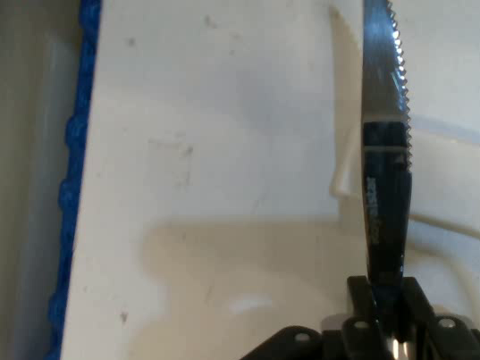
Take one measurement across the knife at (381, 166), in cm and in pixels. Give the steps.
Physical size ≈ 1.4 cm
Opposite edges: (362, 167), (410, 166)
Size in pixels = sqrt((410 - 362)^2 + (167 - 166)^2) = 48 px
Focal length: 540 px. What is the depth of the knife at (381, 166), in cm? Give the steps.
Distance = focal length * physical size / size in pixels = 540 * 1.4 / 48 = 15.8 cm
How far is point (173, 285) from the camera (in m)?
0.23
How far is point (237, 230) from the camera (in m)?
0.22
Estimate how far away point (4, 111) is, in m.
0.48
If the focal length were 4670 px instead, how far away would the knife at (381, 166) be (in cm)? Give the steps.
Distance = focal length * physical size / size in pixels = 4670 * 1.4 / 48 = 136.2 cm
